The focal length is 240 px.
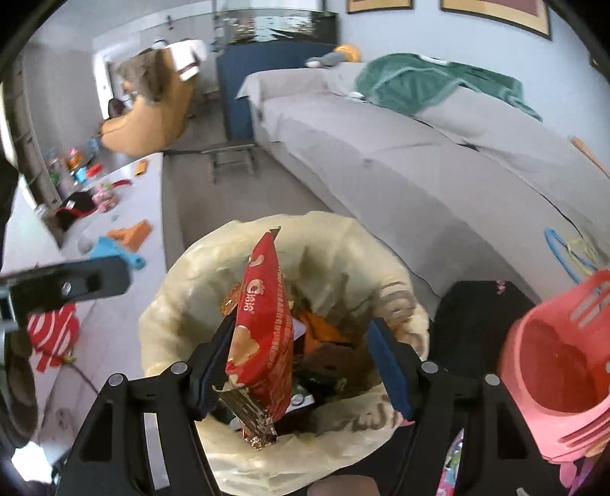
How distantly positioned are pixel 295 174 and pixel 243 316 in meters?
1.226

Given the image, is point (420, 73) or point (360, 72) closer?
point (420, 73)

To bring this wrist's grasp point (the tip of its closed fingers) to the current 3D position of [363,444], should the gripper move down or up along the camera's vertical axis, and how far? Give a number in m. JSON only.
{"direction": "down", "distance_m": 0.080}

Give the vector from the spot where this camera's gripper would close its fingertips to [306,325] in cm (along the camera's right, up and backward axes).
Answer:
(0.3, -3.3, -11.2)

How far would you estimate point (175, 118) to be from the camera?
51.53 inches

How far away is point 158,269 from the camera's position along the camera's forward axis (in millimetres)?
368

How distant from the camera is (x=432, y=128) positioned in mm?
872

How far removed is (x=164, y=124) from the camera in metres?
1.254

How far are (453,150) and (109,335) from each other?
1.124 meters

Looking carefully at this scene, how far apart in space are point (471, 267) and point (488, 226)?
4.09 inches

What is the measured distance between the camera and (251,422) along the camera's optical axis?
8.4 cm

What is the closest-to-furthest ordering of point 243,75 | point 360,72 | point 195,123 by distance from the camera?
point 360,72 → point 243,75 → point 195,123

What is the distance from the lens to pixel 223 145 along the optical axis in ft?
4.132

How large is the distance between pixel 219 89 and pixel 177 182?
2.964 ft

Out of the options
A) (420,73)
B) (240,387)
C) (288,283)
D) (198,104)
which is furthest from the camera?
(198,104)

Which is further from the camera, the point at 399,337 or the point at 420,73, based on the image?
the point at 420,73

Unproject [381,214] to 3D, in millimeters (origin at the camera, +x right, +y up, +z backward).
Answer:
(243, 141, -697)

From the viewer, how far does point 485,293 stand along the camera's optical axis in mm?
252

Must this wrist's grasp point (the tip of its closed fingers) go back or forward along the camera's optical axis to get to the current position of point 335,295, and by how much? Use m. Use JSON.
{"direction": "forward", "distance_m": 0.109}

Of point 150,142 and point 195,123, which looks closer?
point 150,142

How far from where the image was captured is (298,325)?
0.777ft

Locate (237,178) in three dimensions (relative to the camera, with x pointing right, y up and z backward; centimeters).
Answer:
(-40.5, 50.4, -136.1)

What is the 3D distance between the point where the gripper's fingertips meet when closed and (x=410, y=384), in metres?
0.072

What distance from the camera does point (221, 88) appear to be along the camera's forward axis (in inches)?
56.40

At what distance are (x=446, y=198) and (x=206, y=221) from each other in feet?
3.397

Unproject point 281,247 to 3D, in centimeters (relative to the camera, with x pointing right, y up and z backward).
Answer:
(-2.1, 1.2, -23.3)

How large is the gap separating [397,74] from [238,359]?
1.441 metres
